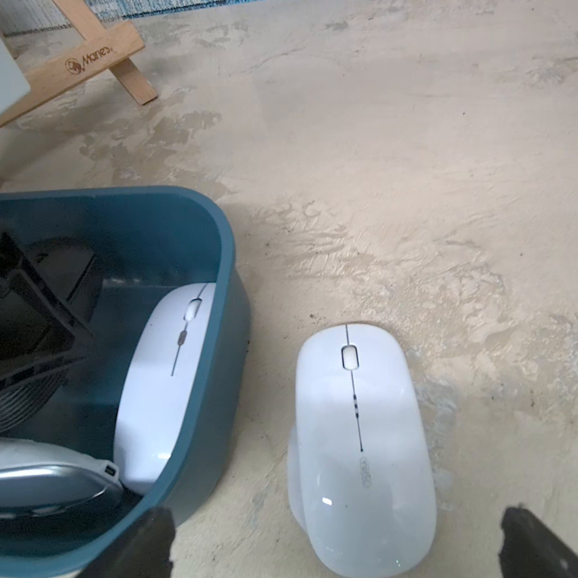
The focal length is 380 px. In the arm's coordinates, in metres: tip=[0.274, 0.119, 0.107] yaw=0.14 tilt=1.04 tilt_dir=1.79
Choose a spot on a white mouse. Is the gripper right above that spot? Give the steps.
White mouse: pixel (363, 504)
Spot straight below the gripper: (360, 550)
Gap right in the image ≈ 0.002 m
Gap up in the image ≈ 0.015 m
Image right, in the arm's axes = (cos(yaw), sin(yaw)) = (cos(0.14), sin(0.14)) = (0.990, 0.140)
Image up, in the arm's axes = (-sin(yaw), cos(yaw)) = (-0.140, 0.990)
Move = gap right · image right + gap up · image up = 0.002 · (0.990, 0.140) + 0.015 · (-0.140, 0.990) = (0.000, 0.015) m
Target = tip + move = (0.274, 0.119) + (0.000, 0.015) = (0.274, 0.134) m
Length of the move = √(0.000² + 0.015²) = 0.015 m
Lined up (within 0.02 m)? 0.015 < 0.02, so yes
